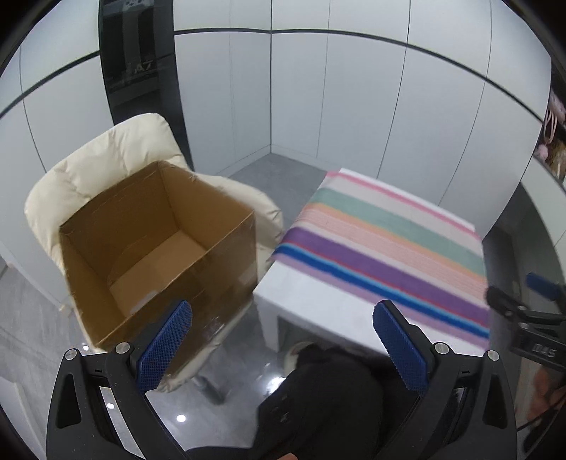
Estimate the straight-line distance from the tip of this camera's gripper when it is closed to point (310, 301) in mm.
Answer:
273

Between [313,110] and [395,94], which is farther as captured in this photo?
[313,110]

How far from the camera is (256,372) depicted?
2.193ft

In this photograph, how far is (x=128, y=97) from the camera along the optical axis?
1.66 metres

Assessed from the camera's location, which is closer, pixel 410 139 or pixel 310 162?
pixel 410 139

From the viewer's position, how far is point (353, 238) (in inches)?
19.27

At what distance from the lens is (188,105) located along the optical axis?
0.91m

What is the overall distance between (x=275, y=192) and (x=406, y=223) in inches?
37.05

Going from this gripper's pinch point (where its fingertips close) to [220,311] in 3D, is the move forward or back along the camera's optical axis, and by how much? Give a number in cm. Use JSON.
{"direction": "forward", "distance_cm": 21.0}

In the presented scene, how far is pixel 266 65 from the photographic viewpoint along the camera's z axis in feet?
3.75

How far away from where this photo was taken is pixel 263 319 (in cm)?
48.7

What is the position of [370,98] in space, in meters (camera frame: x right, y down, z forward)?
(0.520, -0.820, 0.992)

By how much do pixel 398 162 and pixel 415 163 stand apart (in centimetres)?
11.4

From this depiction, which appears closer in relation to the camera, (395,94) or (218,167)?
(395,94)

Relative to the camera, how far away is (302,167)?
5.156 feet

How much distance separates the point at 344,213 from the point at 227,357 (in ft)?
2.10

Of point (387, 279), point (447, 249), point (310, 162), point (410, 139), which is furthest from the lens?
point (310, 162)

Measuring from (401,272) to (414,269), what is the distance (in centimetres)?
3.8

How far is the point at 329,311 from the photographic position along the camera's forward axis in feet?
1.22

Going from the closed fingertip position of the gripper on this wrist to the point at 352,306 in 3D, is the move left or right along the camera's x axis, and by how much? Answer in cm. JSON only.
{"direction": "right", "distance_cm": 13.4}

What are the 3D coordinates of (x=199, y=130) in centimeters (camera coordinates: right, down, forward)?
(-46.5, -61.7, 106.1)

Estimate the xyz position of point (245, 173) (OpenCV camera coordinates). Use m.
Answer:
(-0.259, -0.474, 1.501)

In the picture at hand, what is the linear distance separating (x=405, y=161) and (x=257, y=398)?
4.695 ft

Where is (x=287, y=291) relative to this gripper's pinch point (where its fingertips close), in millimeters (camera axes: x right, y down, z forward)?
(12, 62, 270)

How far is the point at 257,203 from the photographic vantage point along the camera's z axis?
474mm

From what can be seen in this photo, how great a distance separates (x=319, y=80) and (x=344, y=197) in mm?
1013

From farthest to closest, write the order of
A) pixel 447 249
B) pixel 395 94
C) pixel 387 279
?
pixel 395 94 > pixel 447 249 > pixel 387 279
